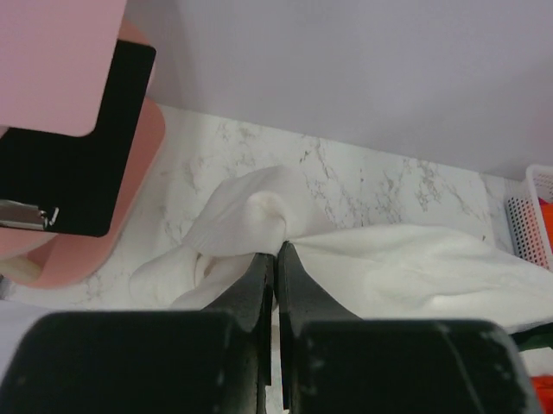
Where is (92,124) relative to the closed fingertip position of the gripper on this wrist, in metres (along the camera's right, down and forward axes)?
(-0.142, -0.082, 0.105)

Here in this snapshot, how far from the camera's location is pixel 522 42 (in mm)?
507

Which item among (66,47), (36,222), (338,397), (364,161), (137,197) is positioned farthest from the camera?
(364,161)

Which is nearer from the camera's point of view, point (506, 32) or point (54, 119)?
point (54, 119)

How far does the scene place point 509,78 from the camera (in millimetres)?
567

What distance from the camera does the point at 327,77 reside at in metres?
0.604

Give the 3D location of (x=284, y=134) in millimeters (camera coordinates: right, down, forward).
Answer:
(7, -163, 746)

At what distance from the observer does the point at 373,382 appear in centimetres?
3.0

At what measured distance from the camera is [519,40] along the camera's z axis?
1.655 feet

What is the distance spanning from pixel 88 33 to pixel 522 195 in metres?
0.849

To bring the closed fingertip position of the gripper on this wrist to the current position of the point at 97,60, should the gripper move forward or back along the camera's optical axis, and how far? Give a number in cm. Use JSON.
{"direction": "forward", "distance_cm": 13.0}

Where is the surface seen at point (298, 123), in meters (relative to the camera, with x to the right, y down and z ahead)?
(0.037, -0.181, 0.725)

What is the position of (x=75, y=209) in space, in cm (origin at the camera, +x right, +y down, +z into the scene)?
(-23.8, 0.1, 38.8)

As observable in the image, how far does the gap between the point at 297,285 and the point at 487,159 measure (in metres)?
0.842

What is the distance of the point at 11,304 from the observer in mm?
507

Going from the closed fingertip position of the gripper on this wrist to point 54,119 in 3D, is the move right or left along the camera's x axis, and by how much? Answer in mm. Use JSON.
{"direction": "left", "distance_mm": 166}

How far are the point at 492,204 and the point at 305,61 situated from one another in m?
0.566

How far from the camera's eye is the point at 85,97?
0.262 metres

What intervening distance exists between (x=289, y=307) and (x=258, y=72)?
59.4 centimetres

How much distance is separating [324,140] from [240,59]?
26.6cm

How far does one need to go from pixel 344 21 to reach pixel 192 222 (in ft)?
1.368

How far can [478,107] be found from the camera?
24.99 inches

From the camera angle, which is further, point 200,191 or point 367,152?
point 367,152

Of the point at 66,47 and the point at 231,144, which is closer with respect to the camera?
the point at 66,47

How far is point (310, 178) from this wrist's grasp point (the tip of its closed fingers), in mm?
575

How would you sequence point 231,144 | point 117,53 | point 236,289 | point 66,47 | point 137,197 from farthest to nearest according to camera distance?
point 231,144 > point 137,197 > point 117,53 > point 66,47 > point 236,289

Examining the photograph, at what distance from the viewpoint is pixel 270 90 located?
0.648 m
